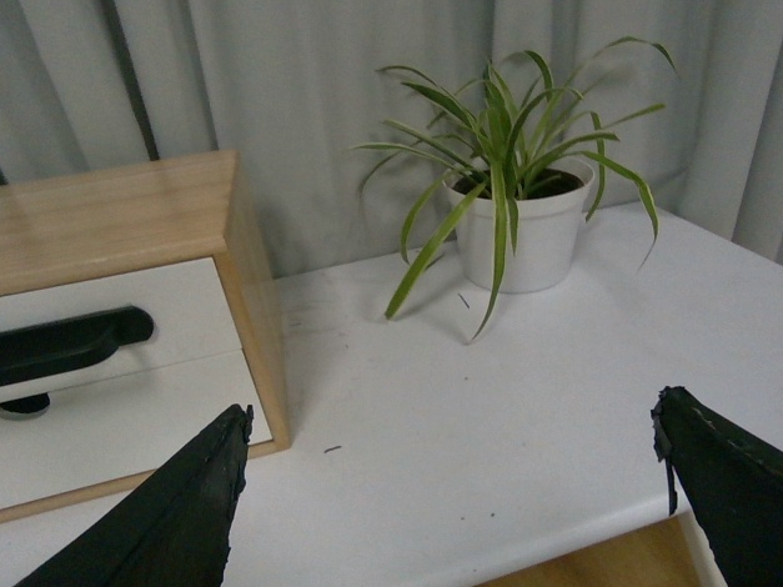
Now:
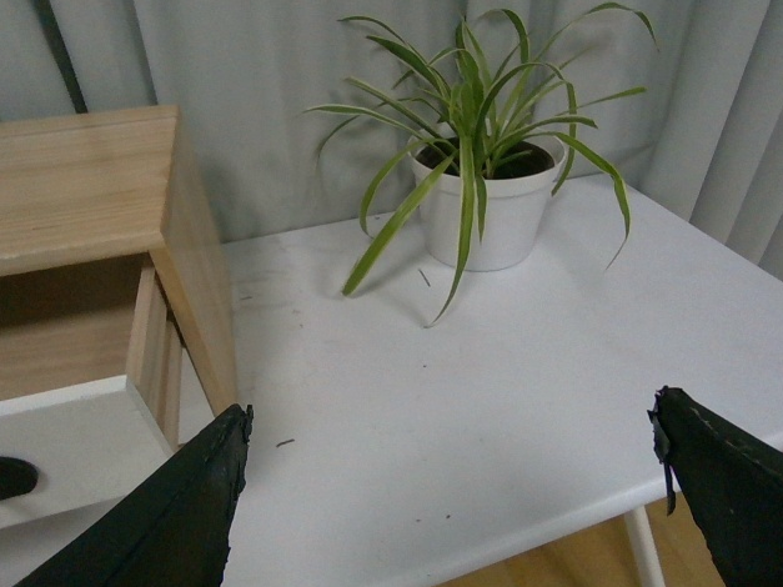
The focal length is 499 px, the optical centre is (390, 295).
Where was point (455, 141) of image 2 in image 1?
[487, 171]
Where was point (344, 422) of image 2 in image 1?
[388, 430]
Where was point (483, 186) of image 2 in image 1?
[515, 206]
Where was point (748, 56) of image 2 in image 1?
[772, 77]
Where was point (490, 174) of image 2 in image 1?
[522, 198]
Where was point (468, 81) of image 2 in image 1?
[495, 109]
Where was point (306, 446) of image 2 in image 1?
[352, 452]
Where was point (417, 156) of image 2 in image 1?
[453, 187]
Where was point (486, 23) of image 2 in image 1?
[510, 64]
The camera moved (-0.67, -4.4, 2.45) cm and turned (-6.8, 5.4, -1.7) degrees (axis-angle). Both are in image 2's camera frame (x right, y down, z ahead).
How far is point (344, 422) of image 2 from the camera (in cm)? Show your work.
Match in image 1: (388, 430)
Lens distortion: small
Corrected for the turn = (388, 430) rotated by (6.8, -5.4, 1.7) degrees = (338, 368)
Shift in y = 368 - 422 = -54 px
Pixels from centre = 368 - 295 = 73 px
Depth = (focal length · move down - pixels from centre · move ahead) / shift = (499 · (-4.4) - 73 · 2.45) / (-54) = (-2195.6 - 178.85) / (-54) = -2374.45 / (-54) = 44.0 cm
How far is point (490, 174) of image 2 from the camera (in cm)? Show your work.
Match in image 1: (522, 198)
Lens distortion: small
Corrected for the turn = (522, 198) rotated by (6.8, -5.4, 1.7) degrees = (480, 141)
Shift in y = 141 - 174 = -33 px
Pixels from centre = 141 - 295 = -154 px
Depth = (focal length · move down - pixels from centre · move ahead) / shift = (499 · (-4.4) - (-154) · 2.45) / (-33) = (-2195.6 - (-377.3)) / (-33) = -1818.3 / (-33) = 55.1 cm
